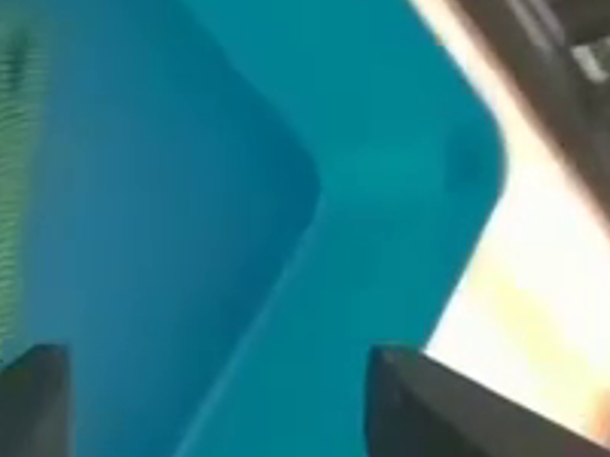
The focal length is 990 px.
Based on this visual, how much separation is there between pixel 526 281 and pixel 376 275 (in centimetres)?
14.0

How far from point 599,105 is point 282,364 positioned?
0.22 meters

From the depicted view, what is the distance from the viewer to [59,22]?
0.28 m

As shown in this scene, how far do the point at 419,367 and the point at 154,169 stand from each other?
21.4 centimetres

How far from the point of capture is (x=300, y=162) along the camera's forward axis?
1.140ft

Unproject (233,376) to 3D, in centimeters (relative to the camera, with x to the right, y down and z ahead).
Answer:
(-2.3, 4.6, 31.2)

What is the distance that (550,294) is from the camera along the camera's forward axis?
0.44 metres

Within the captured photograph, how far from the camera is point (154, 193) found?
304 mm

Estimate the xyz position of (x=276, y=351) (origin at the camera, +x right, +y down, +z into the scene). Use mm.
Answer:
(-10, 38, 309)

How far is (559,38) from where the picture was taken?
1.452 ft

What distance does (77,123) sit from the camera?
286 mm

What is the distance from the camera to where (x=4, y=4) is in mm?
272

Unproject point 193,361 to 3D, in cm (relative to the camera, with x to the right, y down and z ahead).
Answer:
(-3.5, 4.1, 30.6)

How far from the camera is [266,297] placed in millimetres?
329

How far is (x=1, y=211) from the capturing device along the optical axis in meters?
0.25

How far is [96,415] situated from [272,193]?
100 mm
